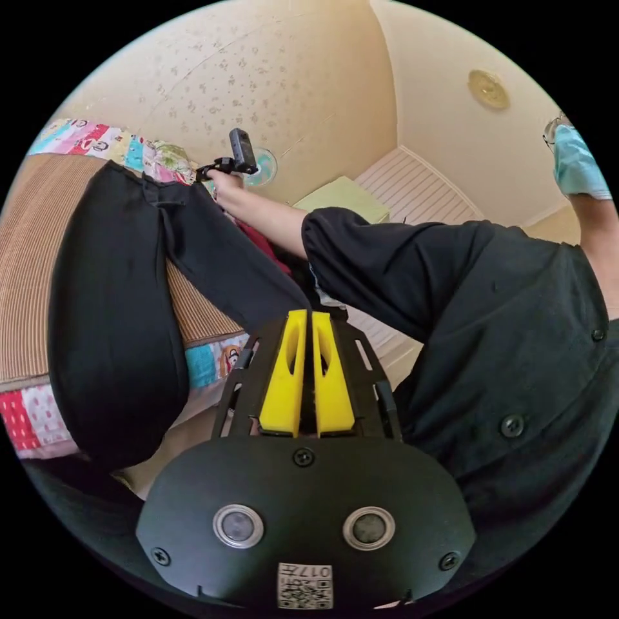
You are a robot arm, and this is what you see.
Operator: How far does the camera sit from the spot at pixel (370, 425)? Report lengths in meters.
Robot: 0.06 m
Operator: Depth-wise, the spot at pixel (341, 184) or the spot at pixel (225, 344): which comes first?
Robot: the spot at pixel (225, 344)
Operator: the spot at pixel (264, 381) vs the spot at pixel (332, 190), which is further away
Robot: the spot at pixel (332, 190)
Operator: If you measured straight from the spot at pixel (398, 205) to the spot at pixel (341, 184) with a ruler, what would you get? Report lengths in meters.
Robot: 1.01 m
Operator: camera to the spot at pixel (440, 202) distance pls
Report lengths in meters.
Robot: 2.26 m
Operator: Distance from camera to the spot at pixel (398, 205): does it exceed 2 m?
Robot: yes
